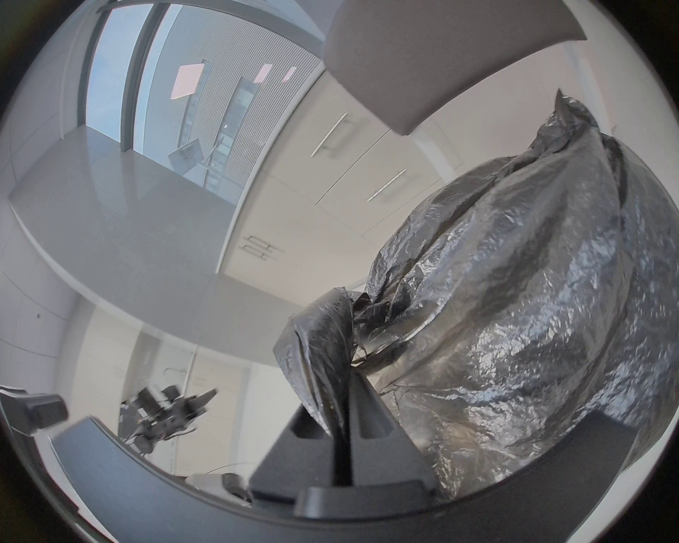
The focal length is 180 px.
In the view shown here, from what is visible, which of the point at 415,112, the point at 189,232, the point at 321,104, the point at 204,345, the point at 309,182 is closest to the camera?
the point at 415,112

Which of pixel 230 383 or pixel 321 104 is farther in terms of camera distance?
pixel 230 383

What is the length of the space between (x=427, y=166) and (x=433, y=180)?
55 millimetres

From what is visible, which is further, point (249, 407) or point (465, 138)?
point (249, 407)

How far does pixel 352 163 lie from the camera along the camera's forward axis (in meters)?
0.489

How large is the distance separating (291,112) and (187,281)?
40.17 inches

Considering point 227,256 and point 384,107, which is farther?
point 227,256

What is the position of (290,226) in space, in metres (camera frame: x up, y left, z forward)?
(0.183, 0.198, 0.717)

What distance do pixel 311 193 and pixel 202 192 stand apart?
113.7 centimetres

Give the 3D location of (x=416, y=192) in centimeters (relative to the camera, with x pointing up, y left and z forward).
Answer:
(26.1, -25.5, 55.0)

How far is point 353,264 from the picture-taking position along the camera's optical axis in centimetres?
89.3

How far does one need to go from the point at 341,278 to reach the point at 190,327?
877 mm

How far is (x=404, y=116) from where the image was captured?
19.6 centimetres

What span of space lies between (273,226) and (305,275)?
35.6 centimetres

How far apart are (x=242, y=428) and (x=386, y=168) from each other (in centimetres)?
287.2

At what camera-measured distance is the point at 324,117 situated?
15.16 inches

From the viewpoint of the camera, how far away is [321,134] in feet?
1.389

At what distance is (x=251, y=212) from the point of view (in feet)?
2.163

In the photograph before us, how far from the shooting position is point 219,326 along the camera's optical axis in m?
0.903

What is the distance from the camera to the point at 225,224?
1.169 metres

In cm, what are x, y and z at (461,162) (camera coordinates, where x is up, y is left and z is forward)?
(32.9, -36.8, 43.8)

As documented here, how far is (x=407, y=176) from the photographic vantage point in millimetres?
507

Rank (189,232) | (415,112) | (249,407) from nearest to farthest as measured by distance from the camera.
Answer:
(415,112)
(189,232)
(249,407)
